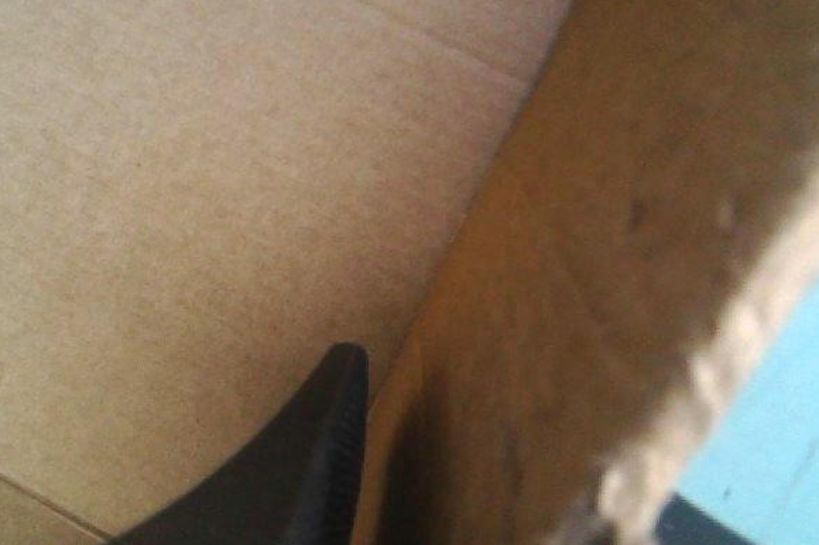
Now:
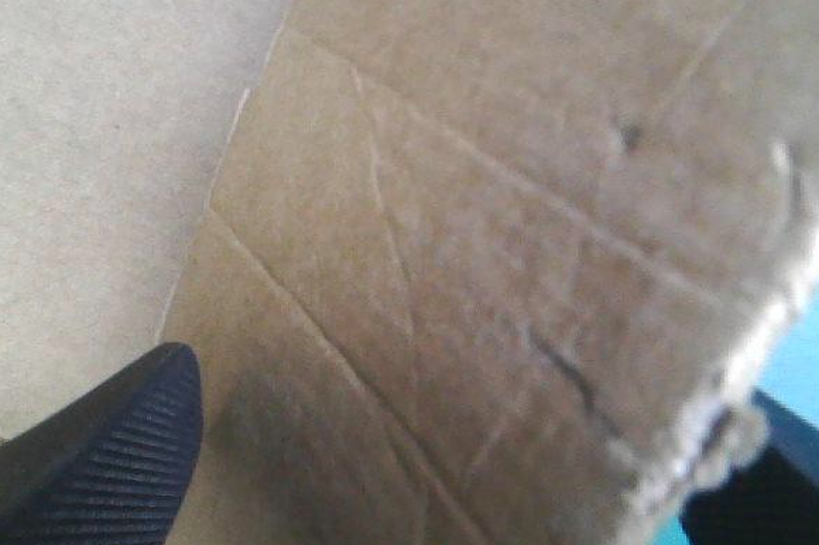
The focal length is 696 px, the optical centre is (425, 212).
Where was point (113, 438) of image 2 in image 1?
on the gripper
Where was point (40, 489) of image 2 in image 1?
on the gripper
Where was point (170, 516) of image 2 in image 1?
on the gripper
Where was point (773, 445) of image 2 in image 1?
on the gripper
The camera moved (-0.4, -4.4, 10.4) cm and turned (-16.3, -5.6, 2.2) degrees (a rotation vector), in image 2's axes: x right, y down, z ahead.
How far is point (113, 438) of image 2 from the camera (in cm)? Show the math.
Match in image 1: it moves with the camera, so can't triangulate
Estimated depth ≈ 9.1 cm
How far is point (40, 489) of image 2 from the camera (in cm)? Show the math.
Match in image 1: it moves with the camera, so can't triangulate
Estimated depth ≈ 7.5 cm
